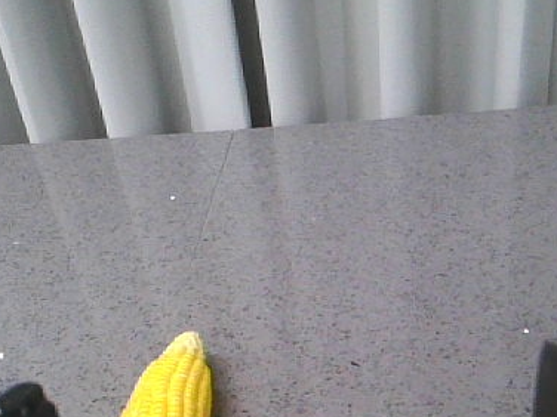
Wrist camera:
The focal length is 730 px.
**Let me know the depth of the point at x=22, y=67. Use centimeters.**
Estimated at 75.2cm.

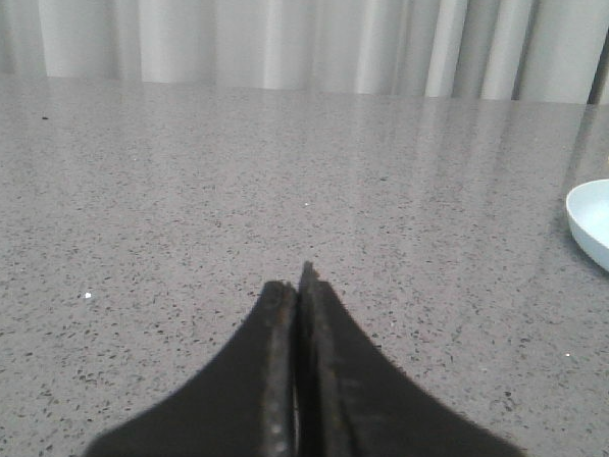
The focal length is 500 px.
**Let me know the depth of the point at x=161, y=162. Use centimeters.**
Estimated at 42.6cm.

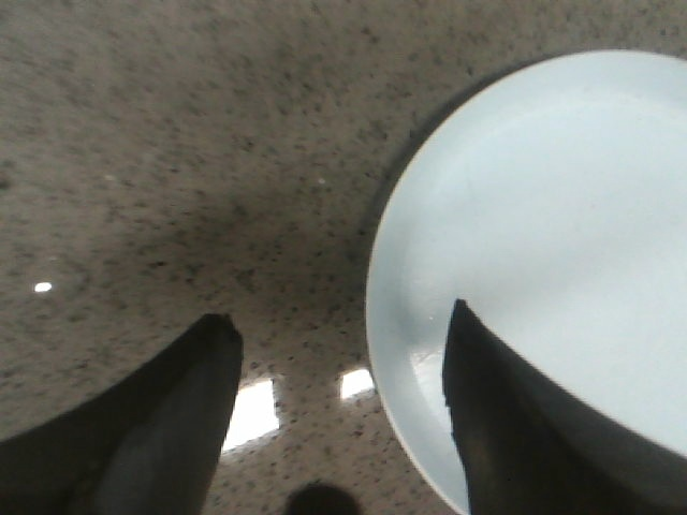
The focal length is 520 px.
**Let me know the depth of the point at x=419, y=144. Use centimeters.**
Estimated at 19.7cm.

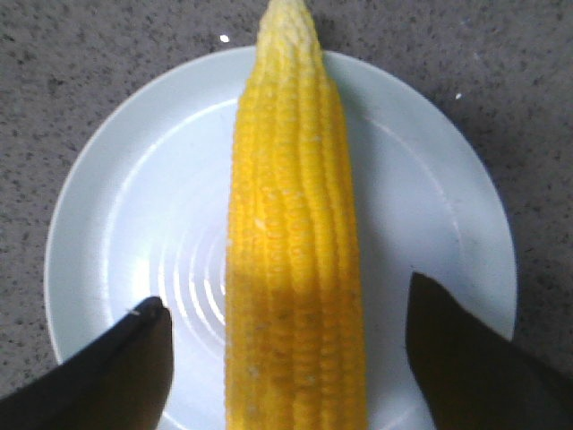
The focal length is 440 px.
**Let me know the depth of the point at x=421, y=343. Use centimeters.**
Estimated at 10.8cm.

